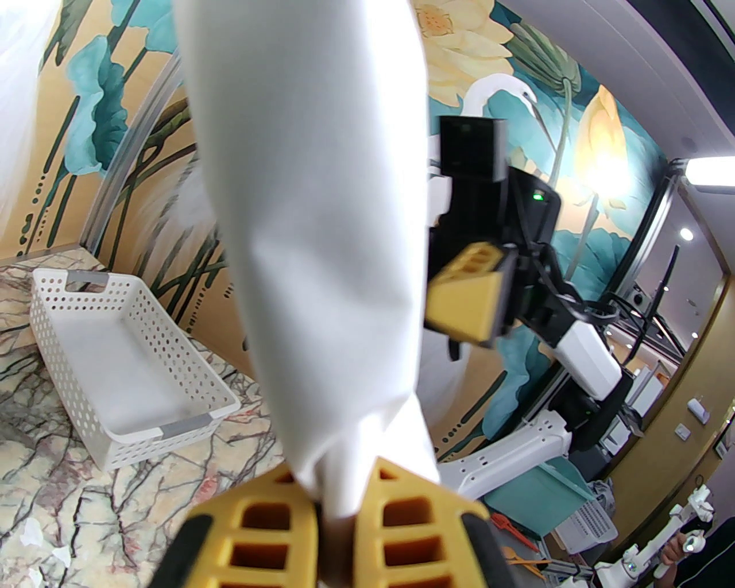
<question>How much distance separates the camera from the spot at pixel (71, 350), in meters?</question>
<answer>0.438 meters.</answer>
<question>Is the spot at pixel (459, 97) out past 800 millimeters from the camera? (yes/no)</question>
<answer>No.</answer>
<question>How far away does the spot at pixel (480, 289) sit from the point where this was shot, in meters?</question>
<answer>0.178 meters.</answer>
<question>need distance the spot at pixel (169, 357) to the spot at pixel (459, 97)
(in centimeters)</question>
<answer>67.7 centimeters.</answer>
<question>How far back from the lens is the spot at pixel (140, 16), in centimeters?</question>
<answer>46.0 centimeters.</answer>
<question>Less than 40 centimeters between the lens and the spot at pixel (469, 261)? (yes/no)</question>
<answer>Yes.</answer>
